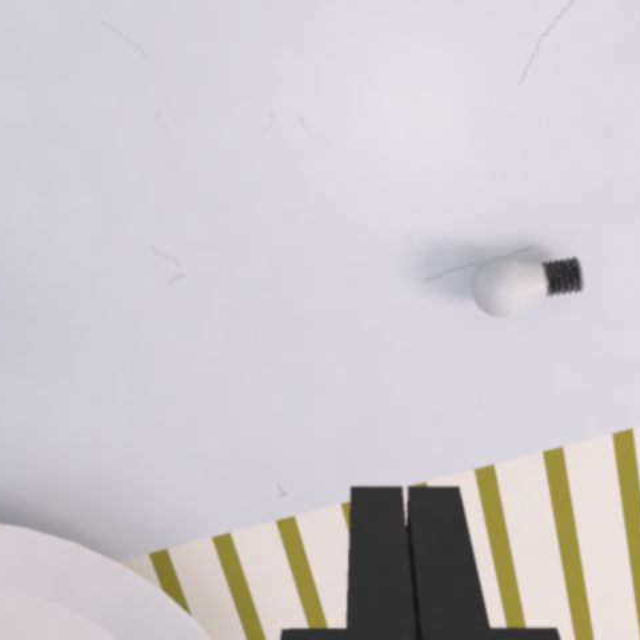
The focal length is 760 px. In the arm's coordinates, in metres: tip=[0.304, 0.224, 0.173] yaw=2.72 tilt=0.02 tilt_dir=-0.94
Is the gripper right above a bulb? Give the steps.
Bulb: at (522, 283)
Where the gripper would land: (395, 375)
Error right in the image: about 0.038 m
Error up in the image: about 0.040 m
Image right, in the arm's axes = (cos(yaw), sin(yaw)) = (cos(2.72), sin(2.72)) = (-0.912, 0.409)
Image up, in the arm's axes = (-sin(yaw), cos(yaw)) = (-0.409, -0.912)
Move = error right * image right + error up * image up = 0.038 * (-0.912, 0.409) + 0.040 * (-0.409, -0.912) = (-0.051, -0.021) m
Target = tip + move = (0.304, 0.224) + (-0.051, -0.021) = (0.253, 0.203) m
Length of the move = sqrt((-0.051)^2 + (-0.021)^2) = 0.055 m
Lined up (within 0.02 m)? 0.055 >= 0.02, so no
